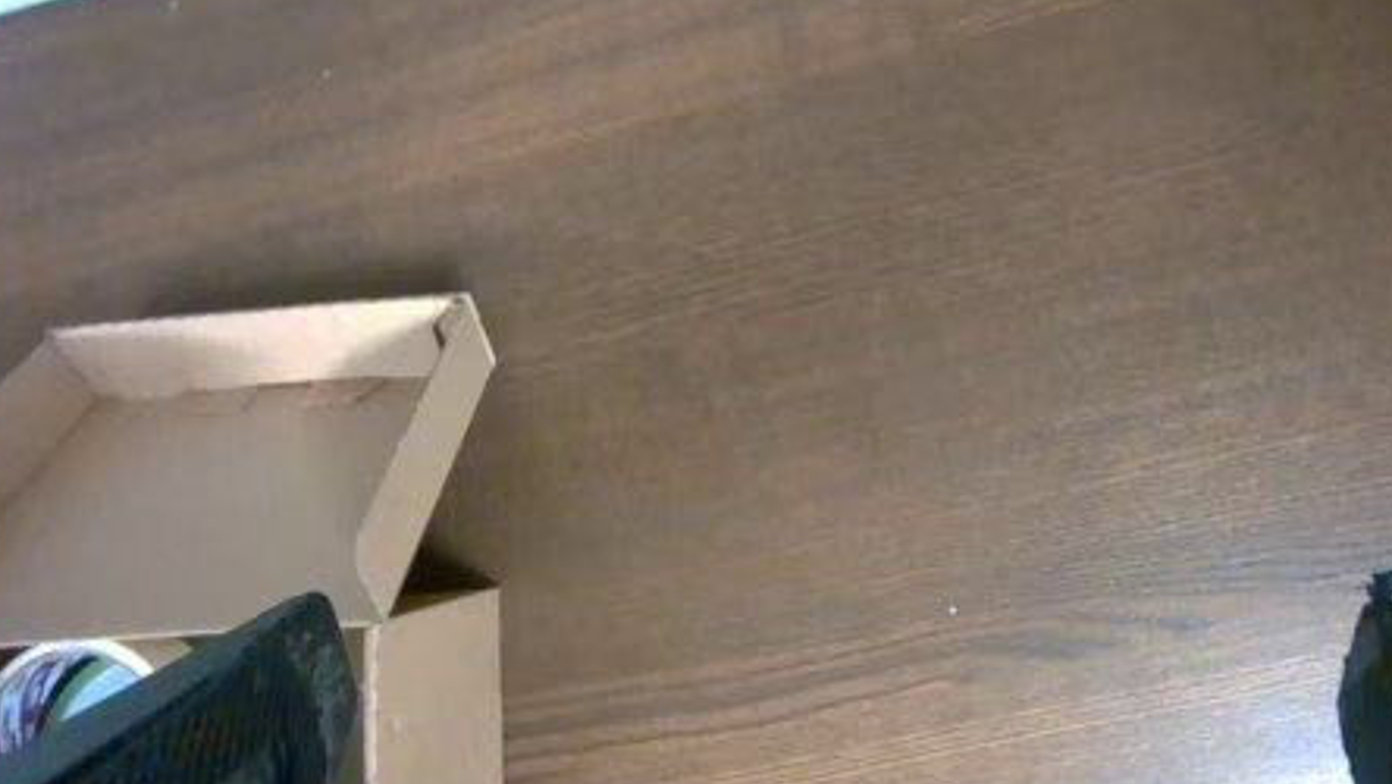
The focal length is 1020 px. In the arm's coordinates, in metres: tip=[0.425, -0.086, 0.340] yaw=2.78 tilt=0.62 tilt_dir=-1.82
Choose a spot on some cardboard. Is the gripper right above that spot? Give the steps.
Cardboard: at (192, 471)
Going straight down, the gripper lands at: (921, 505)
Error right in the picture: about -0.302 m
Error up in the picture: about 0.012 m
Picture right, in the arm's axes = (cos(yaw), sin(yaw)) = (cos(2.78), sin(2.78)) = (-0.935, 0.354)
Picture up, in the arm's axes = (-sin(yaw), cos(yaw)) = (-0.354, -0.935)
Move = error right * picture right + error up * picture up = -0.302 * (-0.935, 0.354) + 0.012 * (-0.354, -0.935) = (0.278, -0.118) m
Target = tip + move = (0.425, -0.086) + (0.278, -0.118) = (0.703, -0.204) m
Distance to move = sqrt(0.278^2 + (-0.118)^2) = 0.302 m
Lined up (within 0.02 m)? 0.302 >= 0.02, so no
